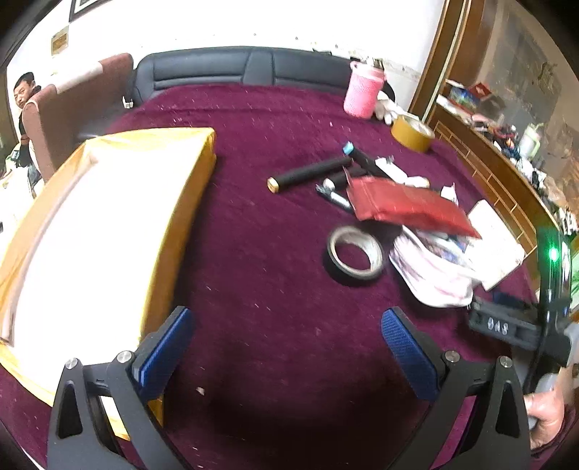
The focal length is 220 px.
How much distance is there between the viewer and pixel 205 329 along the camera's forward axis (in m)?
0.146

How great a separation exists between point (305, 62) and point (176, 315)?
1.543 m

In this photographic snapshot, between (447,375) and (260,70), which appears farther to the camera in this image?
(260,70)

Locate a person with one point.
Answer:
[25, 98]

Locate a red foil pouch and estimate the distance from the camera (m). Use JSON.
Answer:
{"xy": [405, 206], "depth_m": 0.173}

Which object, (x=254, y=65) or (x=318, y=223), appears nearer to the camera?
(x=318, y=223)

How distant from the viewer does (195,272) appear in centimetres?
17.3

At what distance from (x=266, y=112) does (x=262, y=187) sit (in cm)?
25.2

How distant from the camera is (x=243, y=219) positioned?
8.52 inches

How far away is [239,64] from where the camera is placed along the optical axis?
101.8 cm

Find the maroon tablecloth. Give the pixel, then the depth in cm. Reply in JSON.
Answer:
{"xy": [275, 275], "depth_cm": 18.5}

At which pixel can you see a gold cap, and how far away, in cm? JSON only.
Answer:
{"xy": [274, 185], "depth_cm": 23.9}

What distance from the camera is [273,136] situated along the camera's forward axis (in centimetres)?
33.4

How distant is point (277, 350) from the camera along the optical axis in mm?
147

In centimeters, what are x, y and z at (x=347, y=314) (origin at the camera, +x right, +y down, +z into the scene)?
(4.8, 5.9, 17.2)

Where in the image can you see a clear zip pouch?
(431,268)

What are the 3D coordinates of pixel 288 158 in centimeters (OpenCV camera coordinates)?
(-0.1, -11.8, 29.7)

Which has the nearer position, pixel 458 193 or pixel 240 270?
pixel 240 270

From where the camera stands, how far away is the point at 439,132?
102.4 cm

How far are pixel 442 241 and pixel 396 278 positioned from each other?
0.207ft

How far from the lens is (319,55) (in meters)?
1.070

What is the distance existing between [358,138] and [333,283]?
33.0 cm
